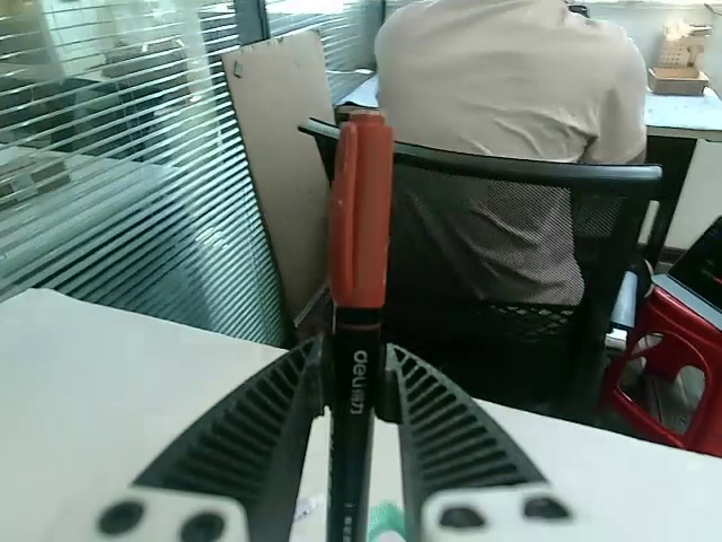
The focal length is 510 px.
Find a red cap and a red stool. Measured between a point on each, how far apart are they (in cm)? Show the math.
Red cap: at (359, 211), depth ≈ 12.3 cm
Red stool: at (690, 341), depth ≈ 113.1 cm
Difference in the image plane ≈ 72.6 cm
Depth difference = 113.1 - 12.3 = 100.8 cm
Straight-line distance = √(difference in the image plane² + depth difference²) = √(72.6² + 100.8²) = 124.2 cm
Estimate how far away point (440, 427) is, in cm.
10.2
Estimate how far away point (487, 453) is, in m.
0.093
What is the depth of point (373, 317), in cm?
13.1
